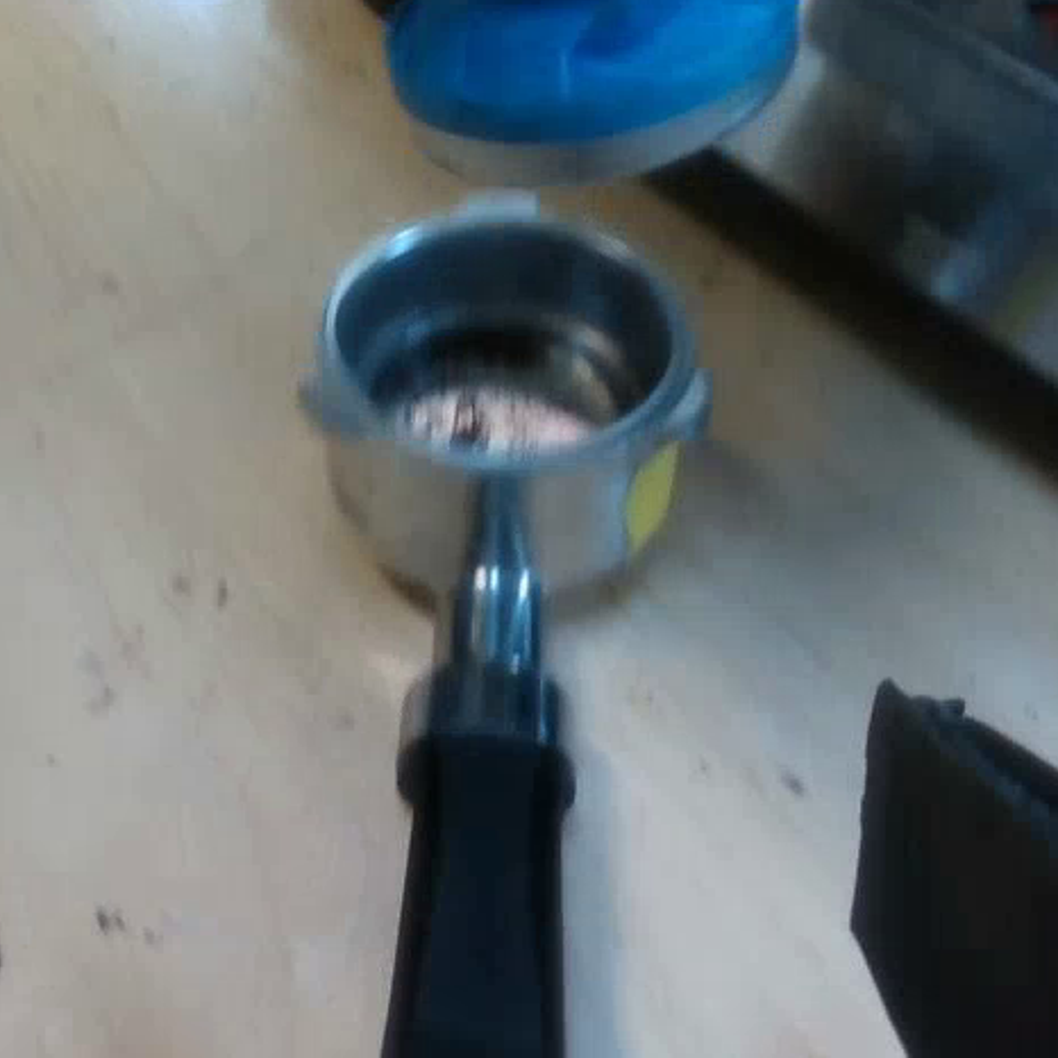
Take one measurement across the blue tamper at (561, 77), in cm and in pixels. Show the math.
Real size: about 4.9 cm
Edges: (391, 77), (786, 77)
Size in pixels = 786 - 391 = 395 px
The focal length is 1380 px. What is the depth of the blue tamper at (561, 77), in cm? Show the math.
Depth = focal length * real size / size in pixels = 1380 * 4.9 / 395 = 17.1 cm
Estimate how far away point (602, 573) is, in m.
0.220
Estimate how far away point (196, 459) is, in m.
0.252
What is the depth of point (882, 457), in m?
0.252
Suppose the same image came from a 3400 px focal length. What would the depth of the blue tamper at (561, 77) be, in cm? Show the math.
Depth = focal length * real size / size in pixels = 3400 * 4.9 / 395 = 42.2 cm
